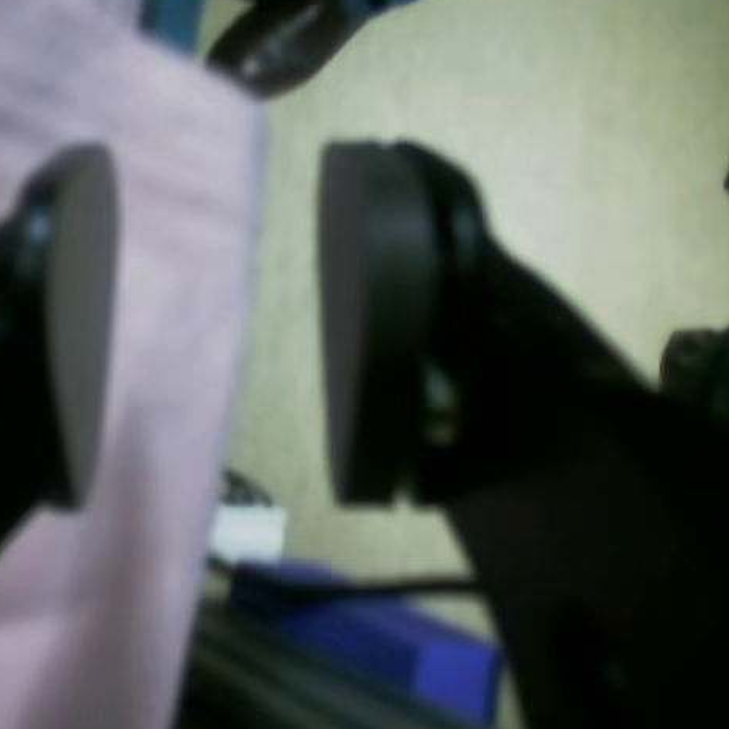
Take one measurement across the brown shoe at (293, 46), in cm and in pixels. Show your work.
Real size: about 11.1 cm
Endpoints: (254, 7), (318, 70)
Size in the image = sqrt((318 - 254)^2 + (70 - 7)^2) = 90 px
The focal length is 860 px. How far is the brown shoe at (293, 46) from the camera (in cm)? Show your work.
Distance = focal length * real size / size in the image = 860 * 11.1 / 90 = 106.1 cm
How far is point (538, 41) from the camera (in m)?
1.28
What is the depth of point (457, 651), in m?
0.29
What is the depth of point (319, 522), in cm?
104.9
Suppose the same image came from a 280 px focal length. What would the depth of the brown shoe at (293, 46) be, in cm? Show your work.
Distance = focal length * real size / size in the image = 280 * 11.1 / 90 = 34.5 cm
